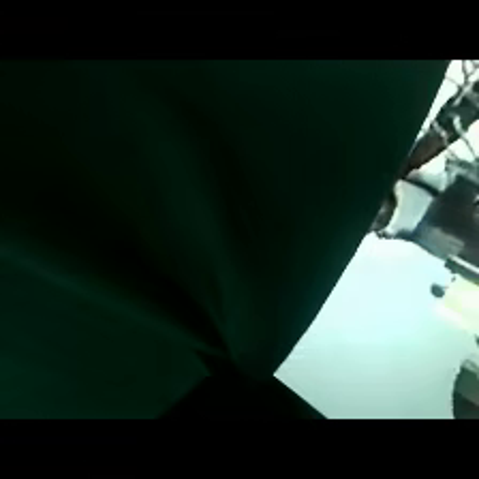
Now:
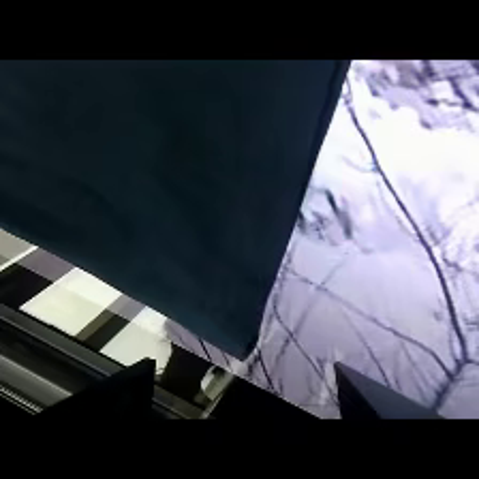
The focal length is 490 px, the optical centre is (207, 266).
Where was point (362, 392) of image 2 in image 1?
on the gripper
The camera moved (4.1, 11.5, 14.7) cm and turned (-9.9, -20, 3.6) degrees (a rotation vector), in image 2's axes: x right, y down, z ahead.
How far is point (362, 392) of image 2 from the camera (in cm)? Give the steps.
Same point in image 1: it moves with the camera, so can't triangulate
Depth ≈ 13.4 cm
